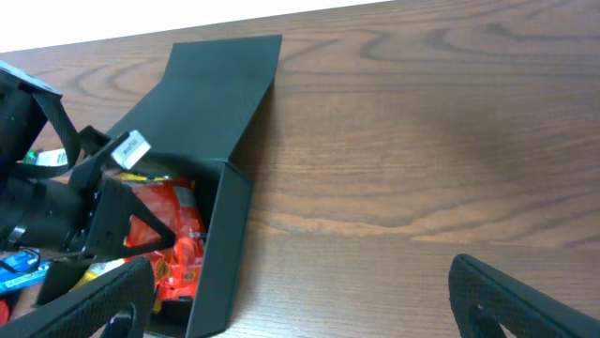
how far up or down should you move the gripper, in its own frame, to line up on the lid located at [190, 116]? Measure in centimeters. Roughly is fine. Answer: down 3
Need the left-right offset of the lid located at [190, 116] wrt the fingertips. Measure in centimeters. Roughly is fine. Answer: left 14
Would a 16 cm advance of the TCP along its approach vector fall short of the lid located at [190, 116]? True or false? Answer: True
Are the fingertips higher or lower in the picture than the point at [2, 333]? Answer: Higher
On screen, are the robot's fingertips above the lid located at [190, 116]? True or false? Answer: False
